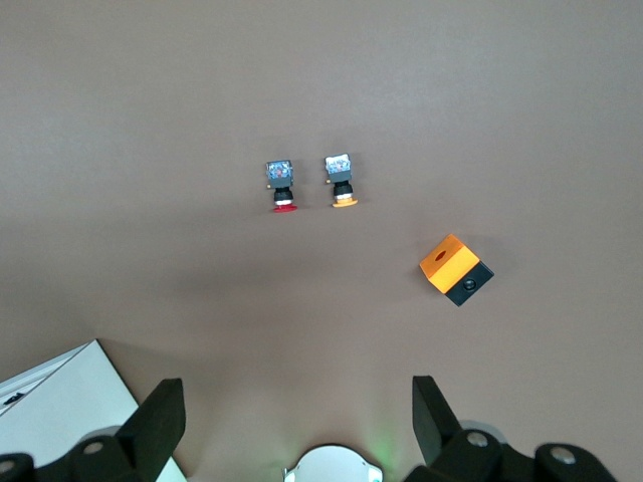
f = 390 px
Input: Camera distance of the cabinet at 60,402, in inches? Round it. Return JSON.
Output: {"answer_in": 23}
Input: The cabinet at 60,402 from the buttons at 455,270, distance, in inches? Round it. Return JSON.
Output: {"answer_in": 24}
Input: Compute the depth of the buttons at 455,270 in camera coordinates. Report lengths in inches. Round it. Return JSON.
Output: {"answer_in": 22}
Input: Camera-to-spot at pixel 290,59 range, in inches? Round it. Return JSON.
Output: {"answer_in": 22}
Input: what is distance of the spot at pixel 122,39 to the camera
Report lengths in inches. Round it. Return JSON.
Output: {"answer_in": 22}
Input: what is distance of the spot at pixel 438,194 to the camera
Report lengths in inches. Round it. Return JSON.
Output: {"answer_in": 24}
